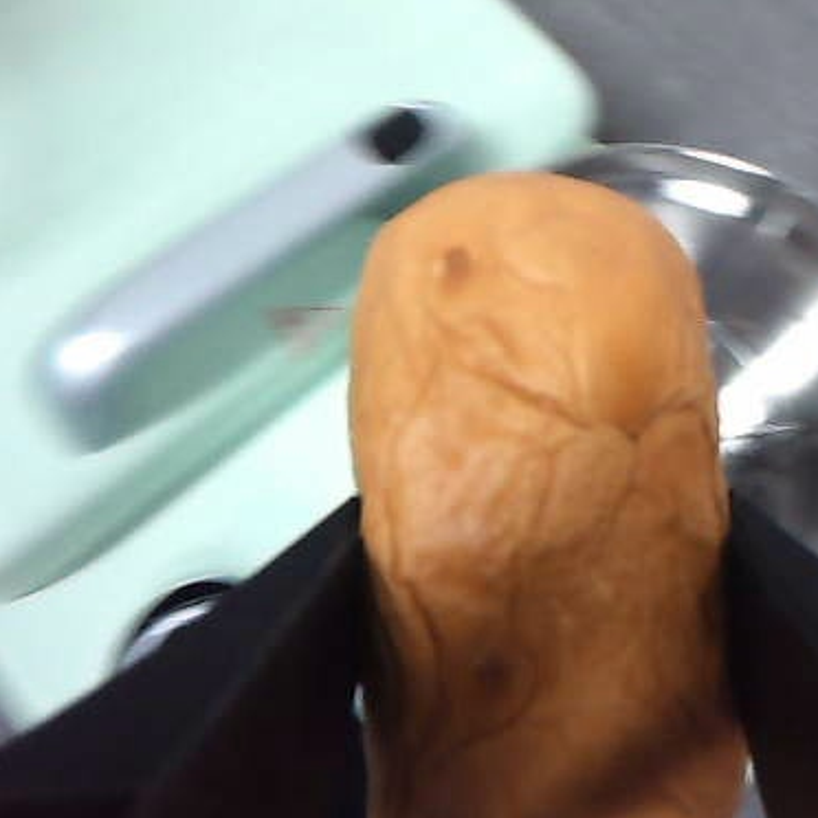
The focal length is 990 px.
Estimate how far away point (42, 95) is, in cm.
31.8
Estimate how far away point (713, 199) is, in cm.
28.3
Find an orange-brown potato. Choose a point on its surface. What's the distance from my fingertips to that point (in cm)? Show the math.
Where the fingertips would meet: pixel (546, 529), depth ≈ 12.3 cm
Orange-brown potato: pixel (533, 403), depth ≈ 9.9 cm
Forward = object depth - fingertip depth = 9.9 - 12.3 = -2.4 cm
Right of the fingertips ≈ -0.2 cm
Down from the fingertips ≈ -1.8 cm
Straight-line distance = √(forward² + right² + down²) = √((-2.4)² + (-0.2)² + (-1.8)²) = 3.0 cm
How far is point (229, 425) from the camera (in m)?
0.301
